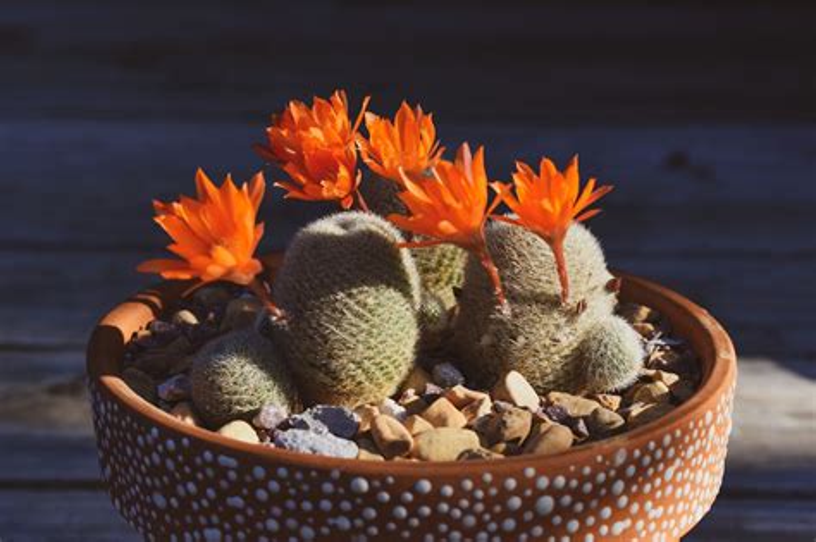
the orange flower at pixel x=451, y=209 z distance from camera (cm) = 57
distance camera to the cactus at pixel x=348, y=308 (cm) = 59
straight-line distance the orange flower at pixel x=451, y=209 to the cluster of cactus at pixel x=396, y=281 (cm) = 4
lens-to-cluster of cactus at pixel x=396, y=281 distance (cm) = 60
